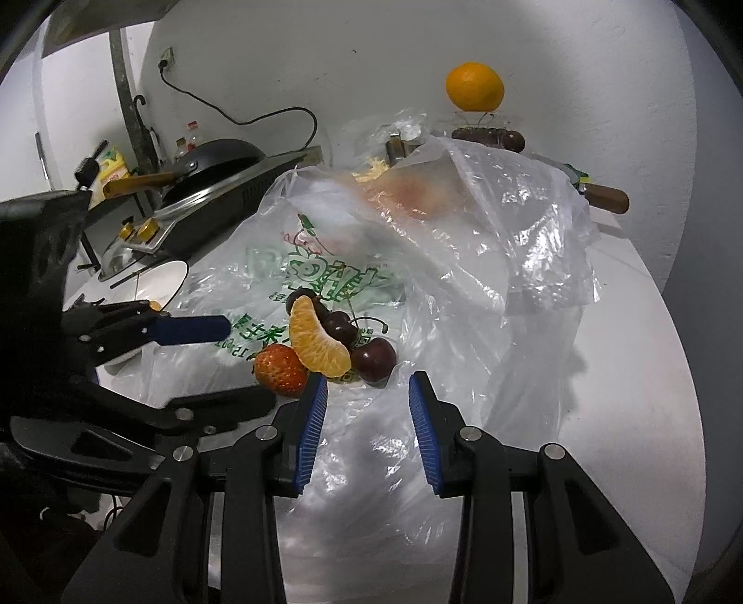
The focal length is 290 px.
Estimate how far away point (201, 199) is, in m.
0.42
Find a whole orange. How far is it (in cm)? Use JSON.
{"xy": [476, 87], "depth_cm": 31.1}
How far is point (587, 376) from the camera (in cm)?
14.3
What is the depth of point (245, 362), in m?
0.21
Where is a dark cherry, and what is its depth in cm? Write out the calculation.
Pixel: (375, 359)
Endpoints: (356, 372), (394, 351)
Apparent size = √((394 - 356)² + (372 - 351)²) = 43 px
Physical size ≈ 2.7 cm
Distance from the camera = focal length · physical size / apparent size = 290 · 2.7 / 43 = 18.2 cm
